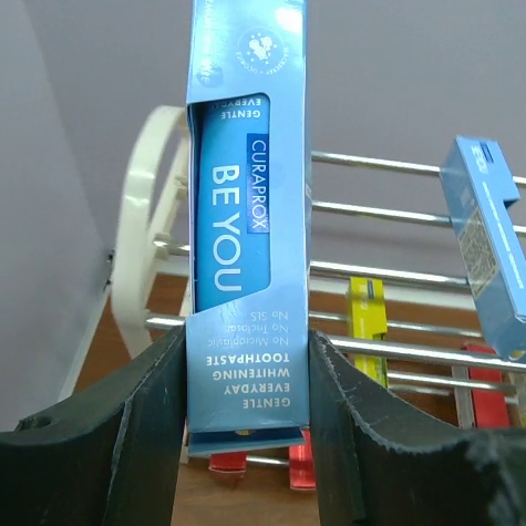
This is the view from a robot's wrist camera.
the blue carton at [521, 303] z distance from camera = 9.3 inches
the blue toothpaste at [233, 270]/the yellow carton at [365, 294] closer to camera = the blue toothpaste
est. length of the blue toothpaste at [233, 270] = 2.5 inches
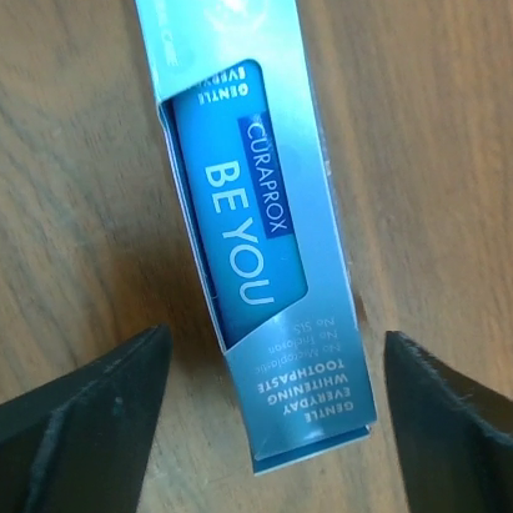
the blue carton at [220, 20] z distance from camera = 4.5 inches
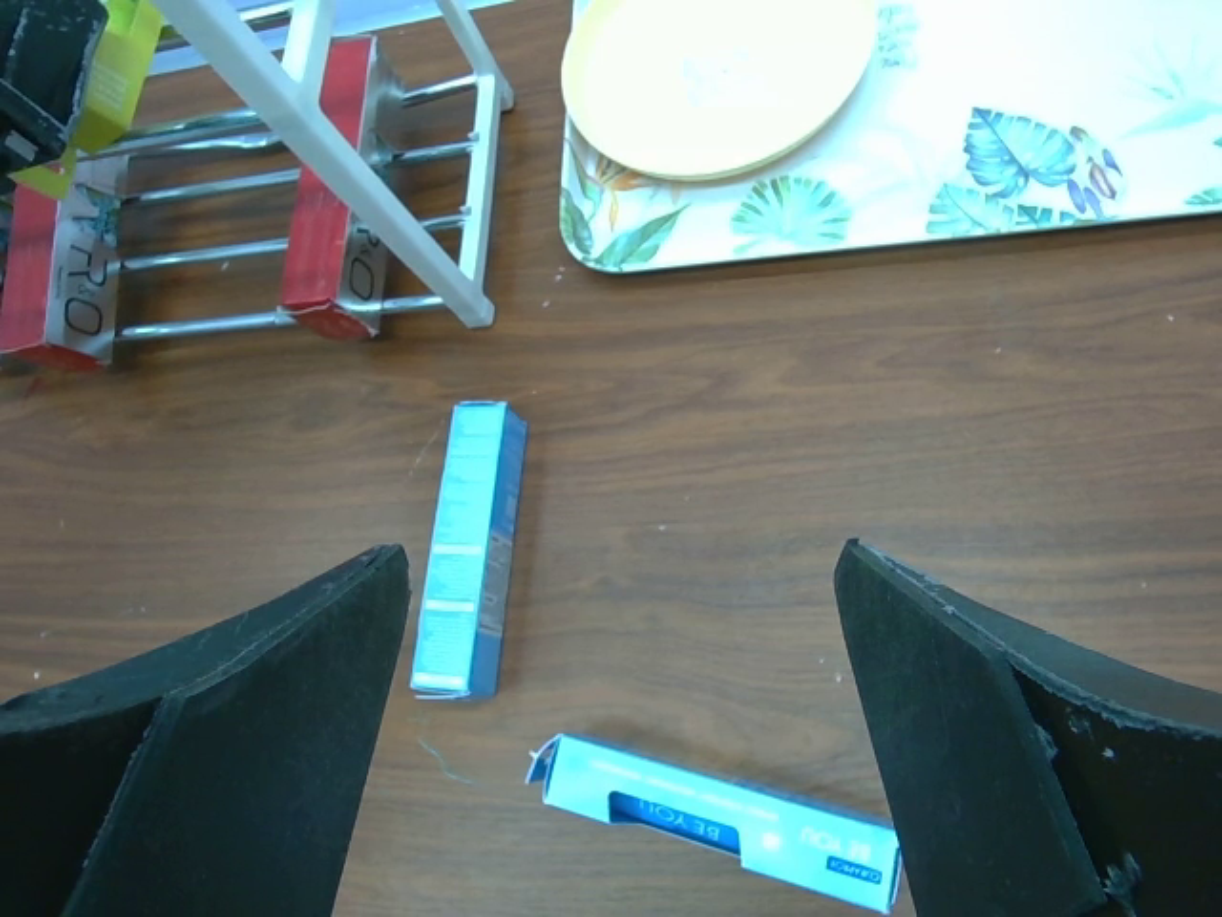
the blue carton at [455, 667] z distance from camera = 15.1 inches
